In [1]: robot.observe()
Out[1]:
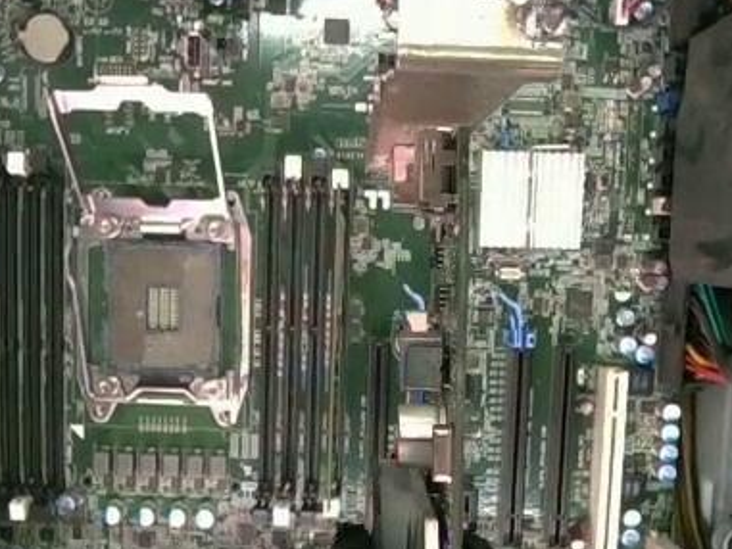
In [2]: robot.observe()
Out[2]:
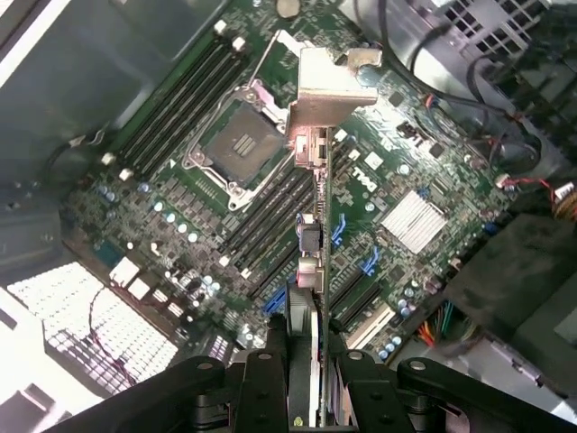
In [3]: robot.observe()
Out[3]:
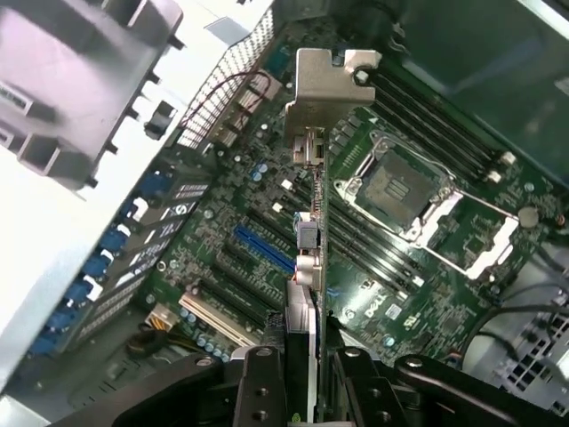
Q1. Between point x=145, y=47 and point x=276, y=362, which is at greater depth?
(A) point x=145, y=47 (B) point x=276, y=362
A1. A

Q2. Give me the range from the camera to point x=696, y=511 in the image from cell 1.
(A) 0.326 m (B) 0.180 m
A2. A

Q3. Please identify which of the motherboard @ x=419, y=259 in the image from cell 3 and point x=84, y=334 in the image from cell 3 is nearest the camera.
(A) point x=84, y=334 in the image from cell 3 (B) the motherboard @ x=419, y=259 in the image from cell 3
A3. A

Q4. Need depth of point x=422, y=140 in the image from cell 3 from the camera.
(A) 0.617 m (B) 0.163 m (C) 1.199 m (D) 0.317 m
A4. D

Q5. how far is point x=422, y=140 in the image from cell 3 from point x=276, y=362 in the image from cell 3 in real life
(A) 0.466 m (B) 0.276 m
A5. B

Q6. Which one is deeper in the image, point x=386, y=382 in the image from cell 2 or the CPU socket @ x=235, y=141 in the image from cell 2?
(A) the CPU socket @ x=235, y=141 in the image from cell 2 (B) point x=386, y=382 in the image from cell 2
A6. A

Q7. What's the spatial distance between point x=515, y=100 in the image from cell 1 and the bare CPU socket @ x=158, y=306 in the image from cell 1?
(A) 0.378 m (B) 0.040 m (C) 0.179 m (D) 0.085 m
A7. C

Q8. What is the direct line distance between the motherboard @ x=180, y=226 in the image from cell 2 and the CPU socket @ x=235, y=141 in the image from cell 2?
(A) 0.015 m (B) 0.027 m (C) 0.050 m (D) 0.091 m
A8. D

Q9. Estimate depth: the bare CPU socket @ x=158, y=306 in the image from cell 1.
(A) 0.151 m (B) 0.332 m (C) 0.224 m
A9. B

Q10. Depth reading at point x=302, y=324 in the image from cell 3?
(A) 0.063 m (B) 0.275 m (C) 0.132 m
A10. C

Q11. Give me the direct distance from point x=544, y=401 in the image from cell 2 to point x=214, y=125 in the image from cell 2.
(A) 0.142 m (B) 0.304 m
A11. B

